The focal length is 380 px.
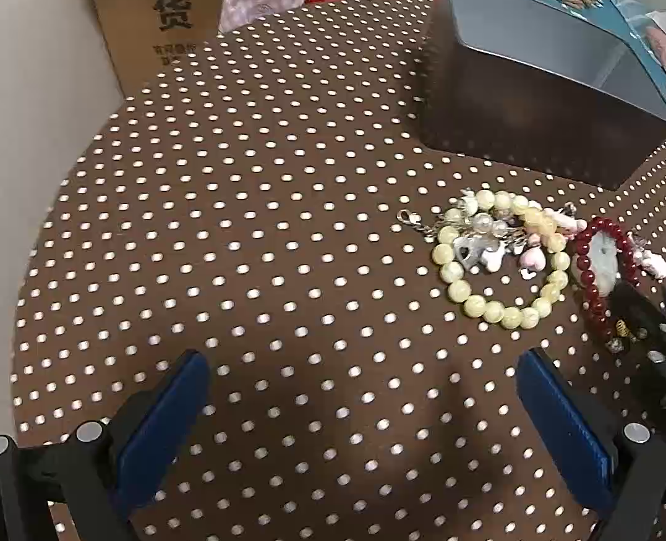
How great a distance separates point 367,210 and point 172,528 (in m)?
0.173

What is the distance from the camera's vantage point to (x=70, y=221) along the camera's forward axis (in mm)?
173

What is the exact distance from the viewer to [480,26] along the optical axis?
19.9 centimetres

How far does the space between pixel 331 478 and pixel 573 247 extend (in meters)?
0.171

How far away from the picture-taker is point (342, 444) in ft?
0.468

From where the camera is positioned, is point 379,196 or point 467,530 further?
point 379,196

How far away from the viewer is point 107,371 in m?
0.146

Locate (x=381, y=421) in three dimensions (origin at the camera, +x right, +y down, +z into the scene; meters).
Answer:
(0.019, 0.062, 0.148)

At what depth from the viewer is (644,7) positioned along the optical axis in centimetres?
94.6

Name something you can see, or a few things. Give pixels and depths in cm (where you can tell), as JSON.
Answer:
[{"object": "cardboard box", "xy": [154, 16], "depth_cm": 69.5}, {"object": "yellow bead bracelet", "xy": [503, 257]}]

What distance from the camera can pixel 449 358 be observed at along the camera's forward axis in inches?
6.26

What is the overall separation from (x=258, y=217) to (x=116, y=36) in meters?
0.948

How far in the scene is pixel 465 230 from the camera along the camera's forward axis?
0.175 m

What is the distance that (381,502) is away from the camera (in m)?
0.133

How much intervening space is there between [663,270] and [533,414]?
0.580 feet

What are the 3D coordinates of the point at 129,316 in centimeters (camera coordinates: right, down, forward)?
(-9.3, 2.2, 15.7)

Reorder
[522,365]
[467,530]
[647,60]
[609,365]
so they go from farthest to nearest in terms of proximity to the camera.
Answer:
[647,60]
[609,365]
[467,530]
[522,365]

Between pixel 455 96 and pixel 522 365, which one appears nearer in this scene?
pixel 522 365
